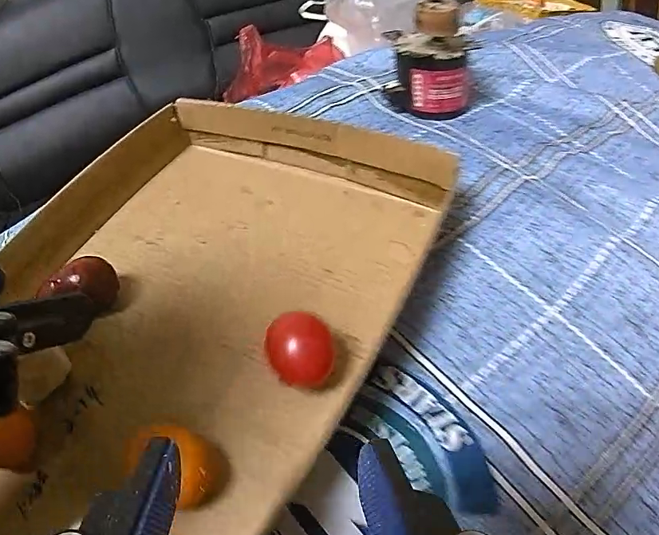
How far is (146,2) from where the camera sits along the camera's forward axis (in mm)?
916

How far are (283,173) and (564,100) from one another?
0.244 m

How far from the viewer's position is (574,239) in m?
0.258

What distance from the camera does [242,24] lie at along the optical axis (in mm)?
988

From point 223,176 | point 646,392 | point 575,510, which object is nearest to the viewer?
point 575,510

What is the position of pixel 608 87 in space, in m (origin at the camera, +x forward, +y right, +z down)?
(0.373, 0.255, -0.168)

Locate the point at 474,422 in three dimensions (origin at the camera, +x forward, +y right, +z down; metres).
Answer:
(0.194, 0.062, 0.063)

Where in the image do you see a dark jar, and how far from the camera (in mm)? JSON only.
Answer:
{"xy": [433, 75], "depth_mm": 332}

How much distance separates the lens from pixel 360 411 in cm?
20.3

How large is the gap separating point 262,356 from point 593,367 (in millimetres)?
157

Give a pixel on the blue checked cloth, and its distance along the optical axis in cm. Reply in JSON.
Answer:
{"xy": [613, 294], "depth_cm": 23.0}

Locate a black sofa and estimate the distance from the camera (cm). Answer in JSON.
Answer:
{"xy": [94, 39], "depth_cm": 91.2}

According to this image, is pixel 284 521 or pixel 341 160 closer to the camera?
pixel 284 521

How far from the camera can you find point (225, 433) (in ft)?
0.634

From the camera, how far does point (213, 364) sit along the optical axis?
0.216 metres

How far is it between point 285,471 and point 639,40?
23.13 inches

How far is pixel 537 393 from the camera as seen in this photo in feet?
0.655

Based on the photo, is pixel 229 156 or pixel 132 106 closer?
pixel 229 156

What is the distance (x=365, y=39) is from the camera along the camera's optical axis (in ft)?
2.458

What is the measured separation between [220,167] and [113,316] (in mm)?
133
